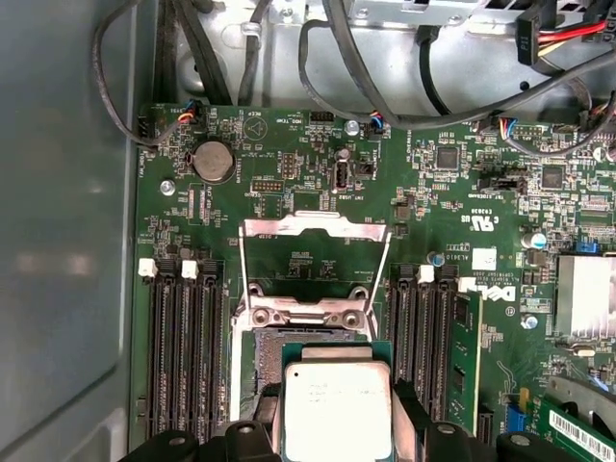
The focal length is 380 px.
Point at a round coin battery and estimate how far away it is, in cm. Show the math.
Position in the image: (213, 161)
Opposite edges: (200, 145), (228, 178)
Span in the image = sqrt((228 - 200)^2 + (178 - 145)^2) = 43 px
Real span: about 2.1 cm
Depth = focal length * real span / span in the image = 380 * 2.1 / 43 = 18.6 cm
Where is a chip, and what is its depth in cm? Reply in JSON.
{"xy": [336, 409], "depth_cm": 13.1}
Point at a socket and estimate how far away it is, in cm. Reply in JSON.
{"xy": [260, 356], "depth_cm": 19.5}
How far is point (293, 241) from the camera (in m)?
0.199
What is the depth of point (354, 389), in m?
0.133
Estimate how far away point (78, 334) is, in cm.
15.3
